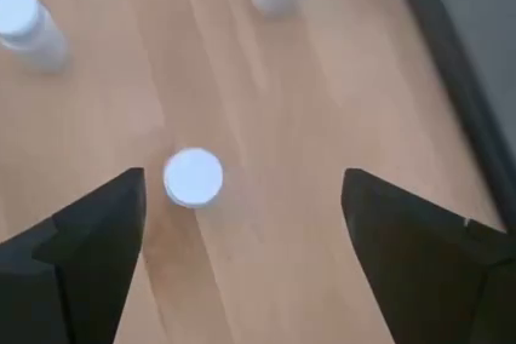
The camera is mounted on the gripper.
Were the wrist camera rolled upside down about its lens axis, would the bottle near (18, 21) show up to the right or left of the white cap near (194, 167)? Right
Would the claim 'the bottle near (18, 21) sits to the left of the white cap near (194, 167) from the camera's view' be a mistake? No
